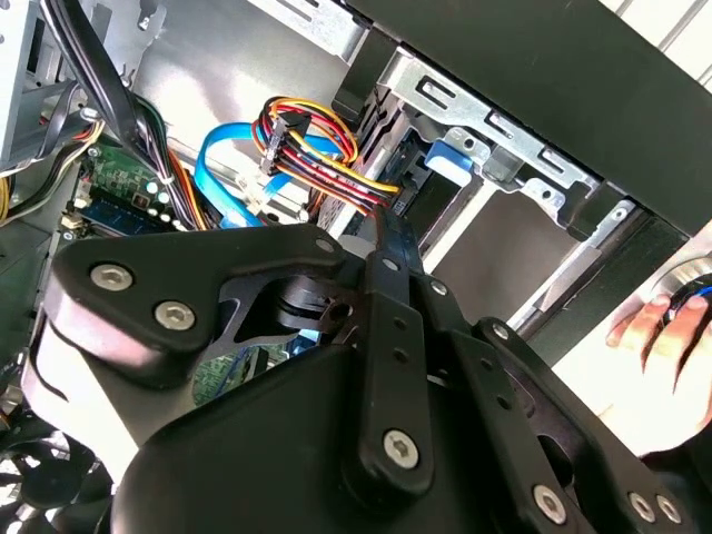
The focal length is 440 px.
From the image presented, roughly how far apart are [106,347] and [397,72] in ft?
0.35

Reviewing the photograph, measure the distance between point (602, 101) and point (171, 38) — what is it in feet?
0.84

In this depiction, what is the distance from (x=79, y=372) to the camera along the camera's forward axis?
70mm

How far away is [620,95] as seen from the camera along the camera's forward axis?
12.8 cm

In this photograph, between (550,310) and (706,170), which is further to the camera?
(550,310)

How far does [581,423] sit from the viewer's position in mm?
98

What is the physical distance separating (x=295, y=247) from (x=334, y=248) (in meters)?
0.01

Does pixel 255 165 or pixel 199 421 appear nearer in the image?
pixel 199 421

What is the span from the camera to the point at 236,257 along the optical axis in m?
0.10

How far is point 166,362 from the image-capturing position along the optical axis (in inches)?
2.71

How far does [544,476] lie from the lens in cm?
7.3

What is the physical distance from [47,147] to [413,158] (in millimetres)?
196

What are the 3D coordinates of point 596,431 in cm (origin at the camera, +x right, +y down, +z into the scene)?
(5.4, 3.7, 9.7)

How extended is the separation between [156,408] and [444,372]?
61 mm

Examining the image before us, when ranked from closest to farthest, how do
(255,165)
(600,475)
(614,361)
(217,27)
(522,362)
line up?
(600,475) → (522,362) → (217,27) → (255,165) → (614,361)

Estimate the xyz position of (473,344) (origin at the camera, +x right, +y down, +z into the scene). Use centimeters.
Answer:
(2.8, 1.9, 10.2)

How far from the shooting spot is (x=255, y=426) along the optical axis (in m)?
0.07

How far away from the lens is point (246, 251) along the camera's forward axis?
3.87 inches

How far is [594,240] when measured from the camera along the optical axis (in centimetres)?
15.9

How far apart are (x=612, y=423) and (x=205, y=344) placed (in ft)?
1.63

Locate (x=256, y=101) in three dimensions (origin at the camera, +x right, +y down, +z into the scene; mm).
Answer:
(-66, -109, 295)

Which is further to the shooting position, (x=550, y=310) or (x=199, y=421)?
(x=550, y=310)

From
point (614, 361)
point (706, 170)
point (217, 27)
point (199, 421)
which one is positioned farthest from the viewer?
point (614, 361)
